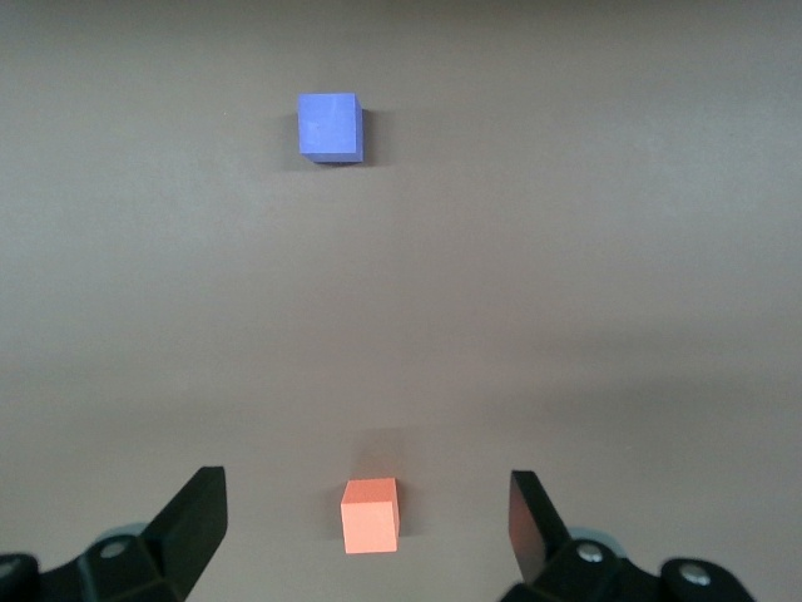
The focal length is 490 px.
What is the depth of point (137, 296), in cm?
59.2
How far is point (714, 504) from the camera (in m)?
0.609
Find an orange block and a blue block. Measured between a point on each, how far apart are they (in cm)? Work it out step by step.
Orange block: pixel (369, 507), depth: about 56.3 cm
Blue block: pixel (330, 118), depth: about 50.0 cm
Offset in the image plane: about 43.0 cm
Depth offset = 56.3 - 50.0 = 6.3 cm
Straight-line distance = sqrt(offset in the image plane^2 + depth offset^2) = sqrt(43.0^2 + 6.3^2) = 43.5 cm
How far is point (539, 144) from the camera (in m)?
0.556
